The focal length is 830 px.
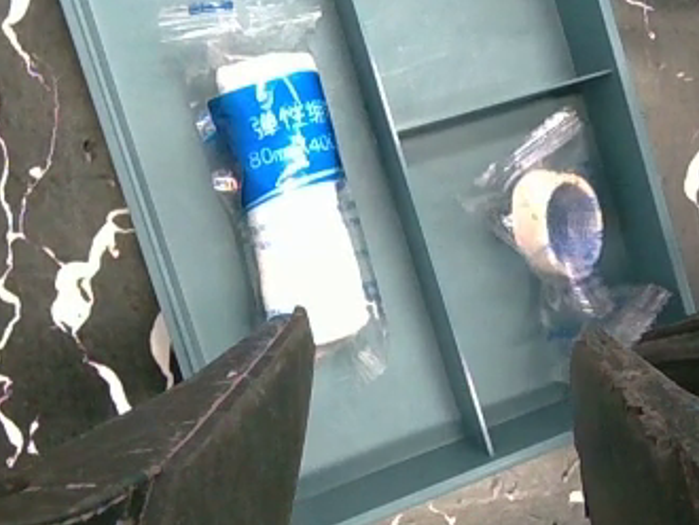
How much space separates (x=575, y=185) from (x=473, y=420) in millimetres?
80

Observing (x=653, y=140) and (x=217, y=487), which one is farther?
(x=653, y=140)

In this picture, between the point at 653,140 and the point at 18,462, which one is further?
the point at 653,140

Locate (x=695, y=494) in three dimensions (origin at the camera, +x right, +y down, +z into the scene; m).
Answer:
(0.031, 0.021, 0.072)

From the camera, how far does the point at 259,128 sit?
23.6 centimetres

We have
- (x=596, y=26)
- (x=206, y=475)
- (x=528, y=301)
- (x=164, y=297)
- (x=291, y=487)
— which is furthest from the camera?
(x=528, y=301)

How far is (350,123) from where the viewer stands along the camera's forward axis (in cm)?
26.6

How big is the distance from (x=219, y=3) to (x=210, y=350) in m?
0.104

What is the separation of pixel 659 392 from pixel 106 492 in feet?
0.214

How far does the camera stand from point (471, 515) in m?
0.279

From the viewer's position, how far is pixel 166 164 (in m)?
0.259

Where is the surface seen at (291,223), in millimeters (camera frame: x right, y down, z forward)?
(-16, -11, 237)

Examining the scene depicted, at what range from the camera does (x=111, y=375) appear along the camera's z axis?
0.854 ft

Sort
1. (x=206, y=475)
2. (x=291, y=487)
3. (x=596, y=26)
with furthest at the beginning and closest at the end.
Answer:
(x=596, y=26), (x=291, y=487), (x=206, y=475)

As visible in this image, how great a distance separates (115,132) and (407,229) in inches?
3.61

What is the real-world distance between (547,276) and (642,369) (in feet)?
0.493

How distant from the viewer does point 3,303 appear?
255 mm

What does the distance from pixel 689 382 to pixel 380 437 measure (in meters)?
0.108

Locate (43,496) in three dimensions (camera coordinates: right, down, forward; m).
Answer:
(-0.026, 0.020, 0.074)

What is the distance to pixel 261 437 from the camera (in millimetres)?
116

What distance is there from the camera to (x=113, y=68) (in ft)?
0.838

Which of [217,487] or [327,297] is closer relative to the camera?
[217,487]

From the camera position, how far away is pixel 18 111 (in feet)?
0.832
